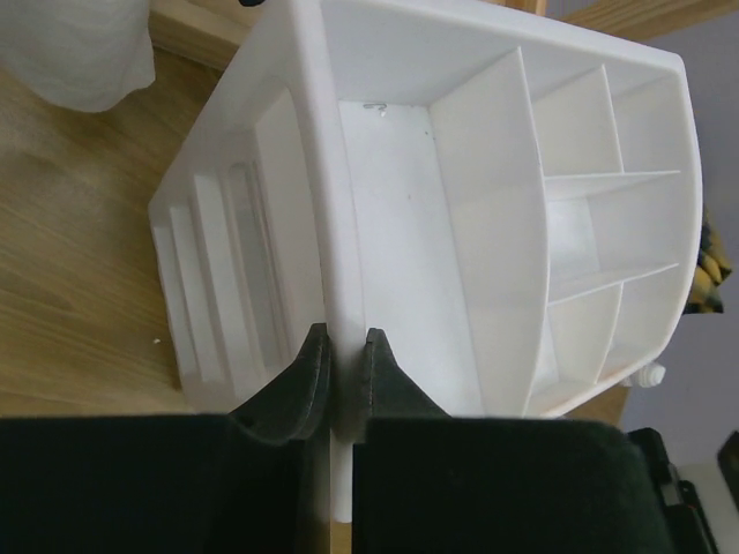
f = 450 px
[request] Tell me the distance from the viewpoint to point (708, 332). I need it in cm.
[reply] About 80.9 cm.
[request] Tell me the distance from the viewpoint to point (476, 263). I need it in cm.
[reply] About 24.0 cm.
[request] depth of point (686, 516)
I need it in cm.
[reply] About 25.3 cm.
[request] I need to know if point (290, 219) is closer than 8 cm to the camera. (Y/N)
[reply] N.
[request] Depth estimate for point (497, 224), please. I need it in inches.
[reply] About 8.8 in.
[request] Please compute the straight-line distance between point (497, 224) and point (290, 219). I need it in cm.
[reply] About 11.5 cm.
